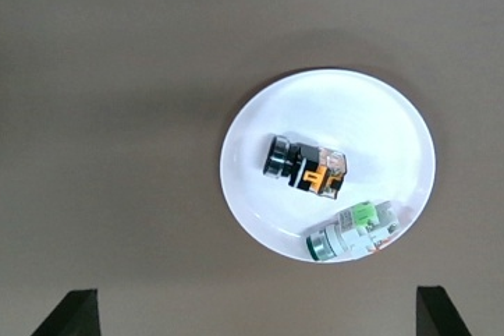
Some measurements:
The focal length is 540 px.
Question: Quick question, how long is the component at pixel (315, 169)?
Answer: 0.065 m

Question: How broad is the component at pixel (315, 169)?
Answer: 0.037 m

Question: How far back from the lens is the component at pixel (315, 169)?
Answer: 0.441 m

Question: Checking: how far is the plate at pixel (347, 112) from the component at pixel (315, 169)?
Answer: 0.057 m

